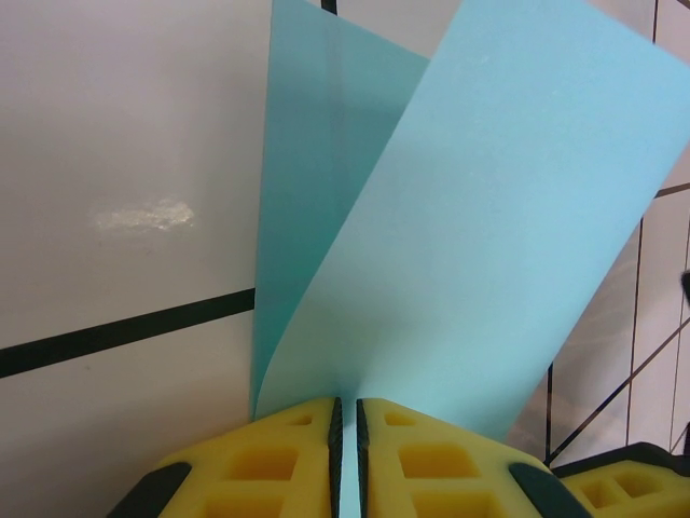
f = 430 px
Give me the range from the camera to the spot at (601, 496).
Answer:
About 131 millimeters.
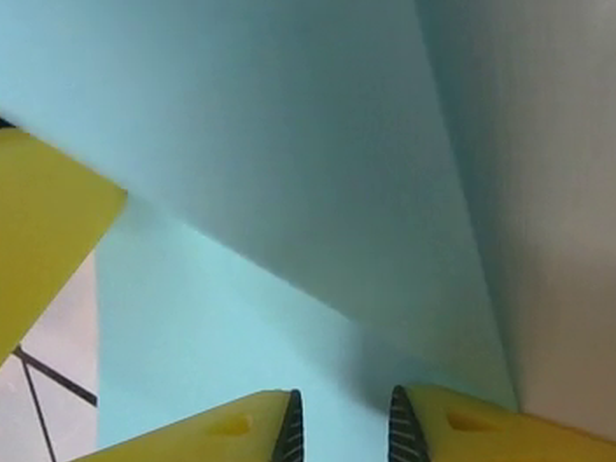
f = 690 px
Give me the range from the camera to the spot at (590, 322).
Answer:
About 70 millimeters.
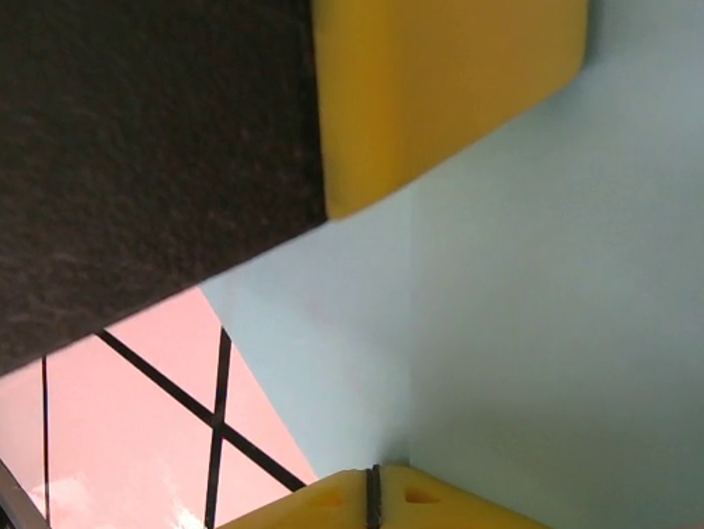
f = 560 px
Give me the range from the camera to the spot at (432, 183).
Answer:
About 81 millimeters.
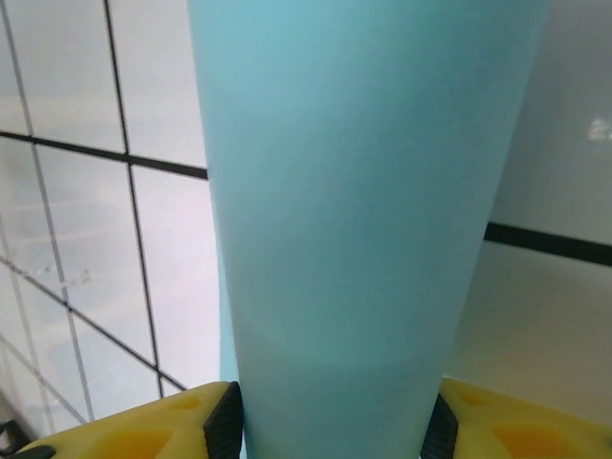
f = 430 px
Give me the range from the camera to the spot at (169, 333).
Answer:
About 185 millimeters.
